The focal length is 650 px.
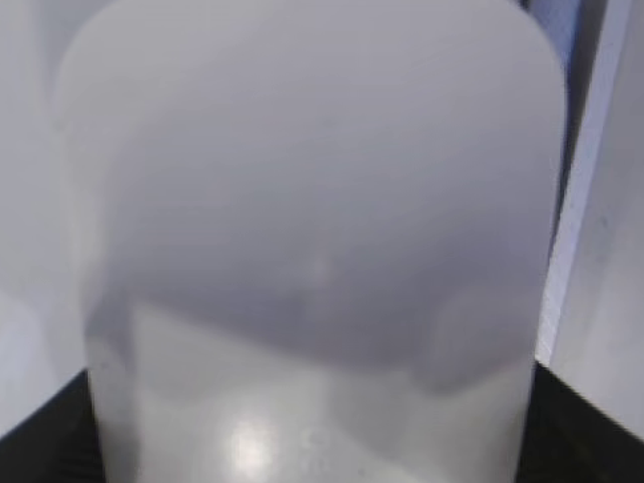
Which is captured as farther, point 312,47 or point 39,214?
point 39,214

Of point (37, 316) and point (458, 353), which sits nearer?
point (458, 353)

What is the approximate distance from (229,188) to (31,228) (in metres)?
0.07

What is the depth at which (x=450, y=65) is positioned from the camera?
0.263 ft

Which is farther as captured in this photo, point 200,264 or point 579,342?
point 579,342

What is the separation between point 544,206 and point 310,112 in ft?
0.11

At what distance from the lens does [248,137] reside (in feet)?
0.27

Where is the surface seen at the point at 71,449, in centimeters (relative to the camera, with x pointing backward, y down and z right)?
(-8.5, 2.7, -3.3)

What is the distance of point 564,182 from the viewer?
140mm

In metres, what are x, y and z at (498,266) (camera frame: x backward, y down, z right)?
(-0.089, 0.003, 0.024)

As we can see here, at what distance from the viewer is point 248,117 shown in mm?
81

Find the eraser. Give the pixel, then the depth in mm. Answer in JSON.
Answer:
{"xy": [316, 240], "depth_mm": 86}

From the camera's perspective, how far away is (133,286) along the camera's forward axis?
0.287 feet

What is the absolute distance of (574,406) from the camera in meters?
0.09

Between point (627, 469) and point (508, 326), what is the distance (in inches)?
0.90

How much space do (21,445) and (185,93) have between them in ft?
0.16

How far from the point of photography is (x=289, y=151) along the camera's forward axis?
8.2 cm

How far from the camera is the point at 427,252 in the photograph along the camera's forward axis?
0.287 feet
